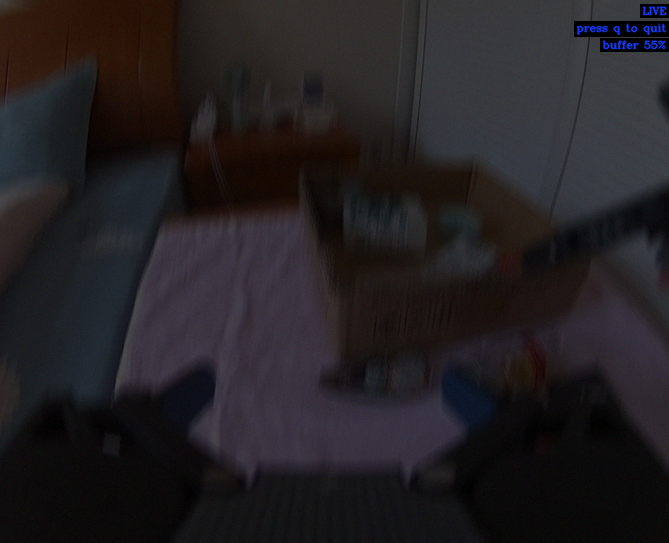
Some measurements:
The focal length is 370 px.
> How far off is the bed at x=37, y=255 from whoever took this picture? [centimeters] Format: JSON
{"result_cm": 54.6}
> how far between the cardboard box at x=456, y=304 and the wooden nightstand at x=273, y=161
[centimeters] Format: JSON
{"result_cm": 77.7}
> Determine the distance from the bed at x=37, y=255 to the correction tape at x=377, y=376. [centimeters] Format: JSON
{"result_cm": 68.2}
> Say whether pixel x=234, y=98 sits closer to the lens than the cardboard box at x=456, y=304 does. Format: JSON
{"result": false}
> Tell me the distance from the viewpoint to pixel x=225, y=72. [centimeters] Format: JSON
{"result_cm": 96.0}
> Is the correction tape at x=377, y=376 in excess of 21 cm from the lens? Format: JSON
{"result": true}
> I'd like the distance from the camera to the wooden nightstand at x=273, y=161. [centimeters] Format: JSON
{"result_cm": 93.8}
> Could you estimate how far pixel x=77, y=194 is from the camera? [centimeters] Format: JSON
{"result_cm": 74.9}
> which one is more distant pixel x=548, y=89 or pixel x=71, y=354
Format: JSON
{"result": "pixel x=548, y=89"}
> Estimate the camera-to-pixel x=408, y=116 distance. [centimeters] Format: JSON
{"result_cm": 134.6}
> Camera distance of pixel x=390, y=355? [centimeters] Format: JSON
{"result_cm": 29.2}
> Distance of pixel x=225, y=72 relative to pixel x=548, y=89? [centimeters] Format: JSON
{"result_cm": 88.5}
